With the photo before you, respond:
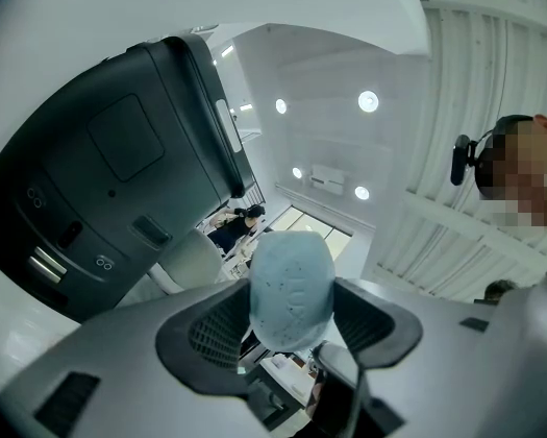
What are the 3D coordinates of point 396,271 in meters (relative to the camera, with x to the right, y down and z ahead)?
(2.322, 1.073, 2.445)

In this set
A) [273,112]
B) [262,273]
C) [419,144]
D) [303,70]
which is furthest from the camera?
[273,112]

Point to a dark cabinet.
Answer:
(117,188)

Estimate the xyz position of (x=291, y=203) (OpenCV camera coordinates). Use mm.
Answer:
(875, -750, 7734)

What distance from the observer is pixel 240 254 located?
1.761 meters

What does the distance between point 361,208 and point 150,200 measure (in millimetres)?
5611

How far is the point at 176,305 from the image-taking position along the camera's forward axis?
2.81 inches

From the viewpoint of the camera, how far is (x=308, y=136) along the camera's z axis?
458.0 cm

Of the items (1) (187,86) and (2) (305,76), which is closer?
(1) (187,86)

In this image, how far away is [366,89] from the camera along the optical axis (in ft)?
7.906

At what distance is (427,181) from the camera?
1.198 meters

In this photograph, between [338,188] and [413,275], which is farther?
[338,188]

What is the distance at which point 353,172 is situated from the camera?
13.803ft

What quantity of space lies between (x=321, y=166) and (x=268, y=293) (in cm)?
546.6

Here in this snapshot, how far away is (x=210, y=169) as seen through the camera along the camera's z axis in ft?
1.331

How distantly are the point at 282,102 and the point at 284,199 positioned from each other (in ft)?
14.855

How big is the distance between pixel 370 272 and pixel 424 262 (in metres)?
1.214

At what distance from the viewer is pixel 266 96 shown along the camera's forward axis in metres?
4.384
